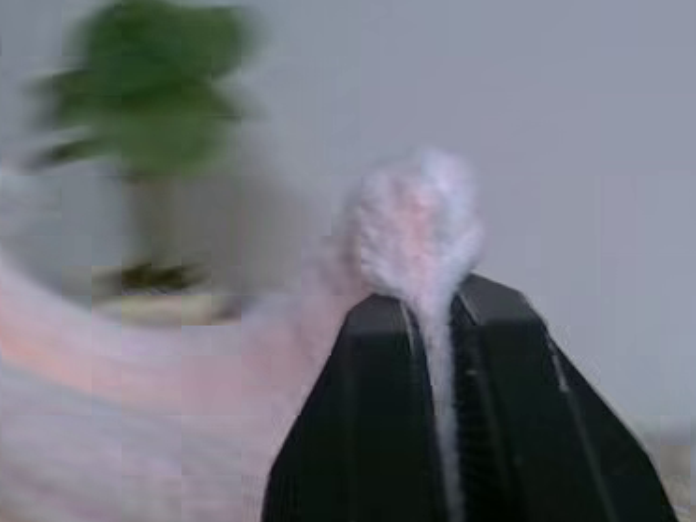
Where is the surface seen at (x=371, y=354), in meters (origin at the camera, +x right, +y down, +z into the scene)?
(0.002, 0.009, 0.074)

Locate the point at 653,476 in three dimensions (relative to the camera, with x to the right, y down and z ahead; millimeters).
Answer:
(27, 19, 64)

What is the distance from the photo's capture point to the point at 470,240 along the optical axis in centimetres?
9.6

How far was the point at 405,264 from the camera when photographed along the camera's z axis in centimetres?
9.1

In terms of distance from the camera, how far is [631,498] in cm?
6.1

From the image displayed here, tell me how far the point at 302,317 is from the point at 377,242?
0.062 ft

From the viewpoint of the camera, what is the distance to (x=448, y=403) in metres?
0.077

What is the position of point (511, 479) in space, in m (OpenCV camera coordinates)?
(0.014, 0.018, 0.061)

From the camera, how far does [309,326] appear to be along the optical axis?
106 millimetres

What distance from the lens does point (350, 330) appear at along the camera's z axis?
3.09 inches

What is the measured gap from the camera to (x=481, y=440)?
67mm

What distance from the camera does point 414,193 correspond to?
0.322 ft

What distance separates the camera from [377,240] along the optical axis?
9.6 centimetres
